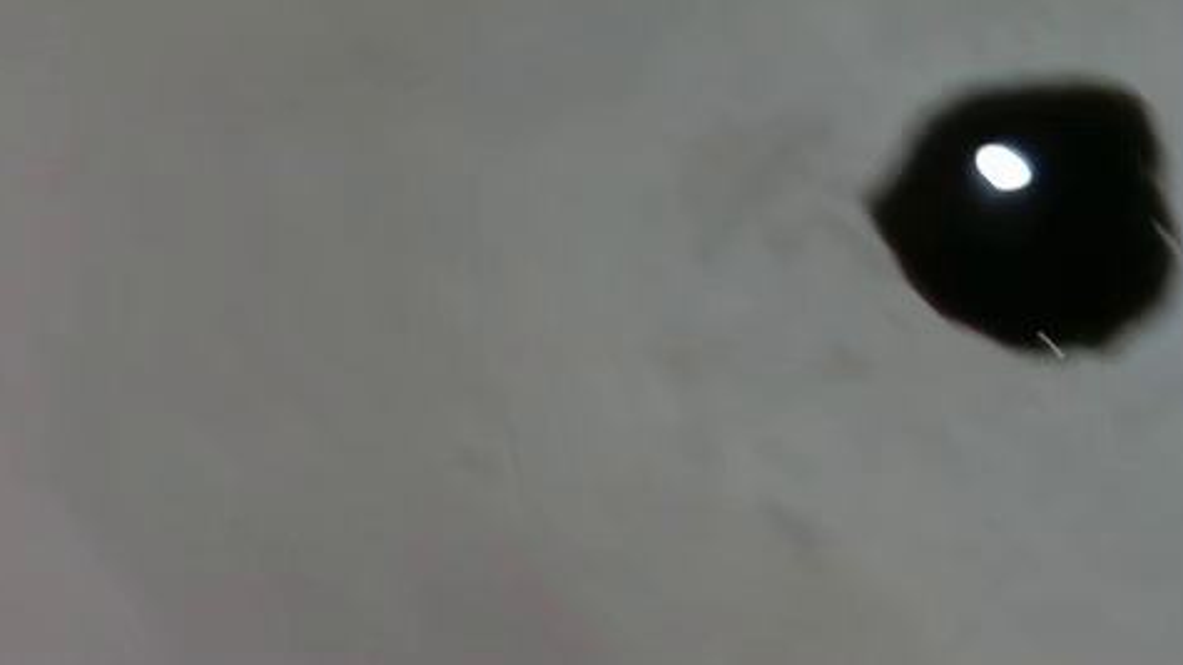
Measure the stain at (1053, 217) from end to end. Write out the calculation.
Actual size ≈ 4.6 cm
Endpoints: (879, 231), (1169, 209)
Size in the image = √((1169 - 879)² + (231 - 209)²) = 291 px
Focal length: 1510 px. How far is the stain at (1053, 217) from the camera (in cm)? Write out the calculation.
Depth = focal length · actual size / size in the image = 1510 · 4.6 / 291 = 23.9 cm
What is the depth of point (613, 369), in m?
0.240
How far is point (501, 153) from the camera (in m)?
0.252
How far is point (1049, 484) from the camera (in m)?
0.230
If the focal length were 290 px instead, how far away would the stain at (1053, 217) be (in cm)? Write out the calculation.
Depth = focal length · actual size / size in the image = 290 · 4.6 / 291 = 4.6 cm
